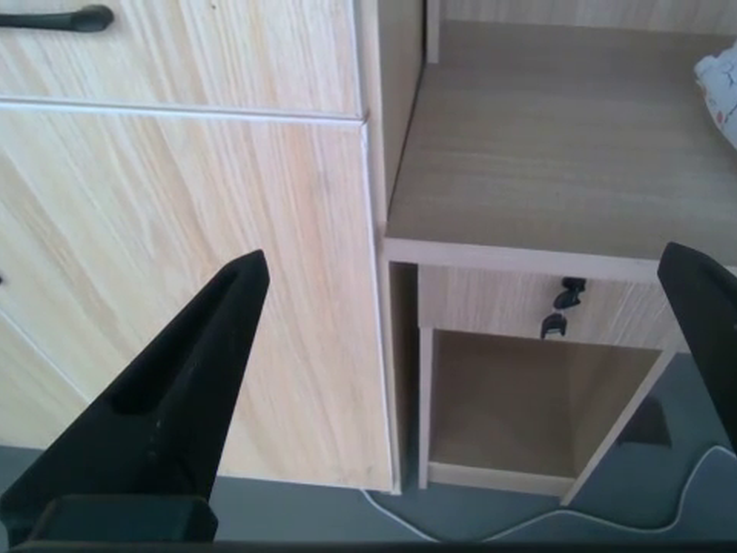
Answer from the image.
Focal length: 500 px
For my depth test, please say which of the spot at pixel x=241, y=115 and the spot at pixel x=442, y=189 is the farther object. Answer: spot at pixel x=442, y=189
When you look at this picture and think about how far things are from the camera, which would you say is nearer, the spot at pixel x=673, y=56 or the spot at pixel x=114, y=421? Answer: spot at pixel x=114, y=421
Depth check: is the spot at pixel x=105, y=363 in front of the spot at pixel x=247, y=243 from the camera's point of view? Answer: no
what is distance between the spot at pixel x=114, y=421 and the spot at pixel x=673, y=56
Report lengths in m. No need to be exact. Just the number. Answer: 0.78
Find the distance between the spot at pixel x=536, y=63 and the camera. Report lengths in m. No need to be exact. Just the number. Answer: 0.63
